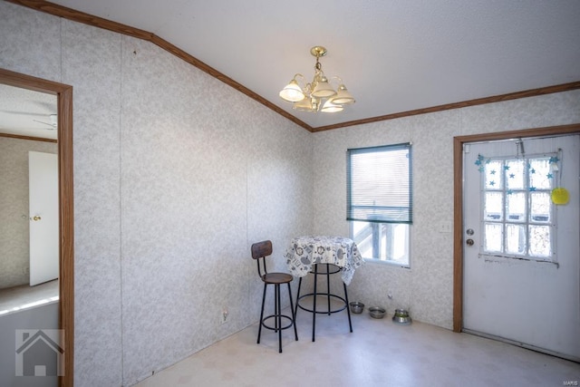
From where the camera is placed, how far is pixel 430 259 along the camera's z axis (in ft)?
10.5

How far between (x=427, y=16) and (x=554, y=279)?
2.58 meters

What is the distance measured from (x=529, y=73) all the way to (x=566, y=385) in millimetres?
2523

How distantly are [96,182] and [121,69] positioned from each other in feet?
2.93

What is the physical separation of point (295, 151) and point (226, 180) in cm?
129

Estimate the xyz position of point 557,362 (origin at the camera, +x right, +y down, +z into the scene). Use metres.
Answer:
(2.36, 1.48, 2.46)

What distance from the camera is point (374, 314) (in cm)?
338

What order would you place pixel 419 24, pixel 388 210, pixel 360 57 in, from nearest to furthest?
1. pixel 419 24
2. pixel 360 57
3. pixel 388 210

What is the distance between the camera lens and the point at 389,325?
3.19m

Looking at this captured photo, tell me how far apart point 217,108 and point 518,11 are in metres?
2.47

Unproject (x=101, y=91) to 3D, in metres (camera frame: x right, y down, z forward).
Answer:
(-1.38, -0.74, 2.05)

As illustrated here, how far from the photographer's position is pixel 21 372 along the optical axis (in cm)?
189

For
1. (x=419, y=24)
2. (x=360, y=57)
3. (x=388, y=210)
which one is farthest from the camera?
(x=388, y=210)

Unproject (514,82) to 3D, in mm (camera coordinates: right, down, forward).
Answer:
(2047, -1009, 2557)

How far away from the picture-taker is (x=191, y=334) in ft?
8.55

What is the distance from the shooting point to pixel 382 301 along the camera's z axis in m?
3.54

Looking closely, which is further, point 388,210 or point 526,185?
point 388,210

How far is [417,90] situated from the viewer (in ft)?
9.37

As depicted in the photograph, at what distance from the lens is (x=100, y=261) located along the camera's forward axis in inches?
80.3

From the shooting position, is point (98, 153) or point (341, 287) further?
point (341, 287)

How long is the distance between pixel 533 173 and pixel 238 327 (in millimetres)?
3357

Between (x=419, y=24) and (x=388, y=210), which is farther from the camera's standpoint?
(x=388, y=210)

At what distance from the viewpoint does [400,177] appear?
3.45 m
